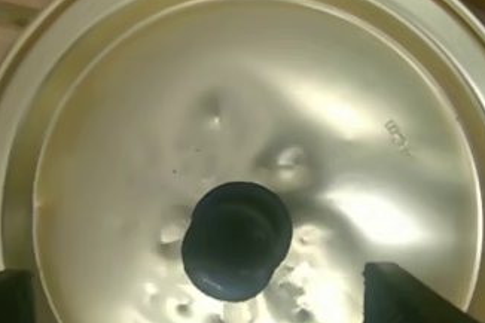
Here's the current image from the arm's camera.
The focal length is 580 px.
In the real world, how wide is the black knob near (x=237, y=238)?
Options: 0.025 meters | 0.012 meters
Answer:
0.025 meters
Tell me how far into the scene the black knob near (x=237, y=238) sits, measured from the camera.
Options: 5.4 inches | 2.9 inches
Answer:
5.4 inches
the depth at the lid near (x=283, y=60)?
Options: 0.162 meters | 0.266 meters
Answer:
0.162 meters
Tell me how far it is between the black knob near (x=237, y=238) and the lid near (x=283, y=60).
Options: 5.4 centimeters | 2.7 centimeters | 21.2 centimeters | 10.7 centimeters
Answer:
5.4 centimeters
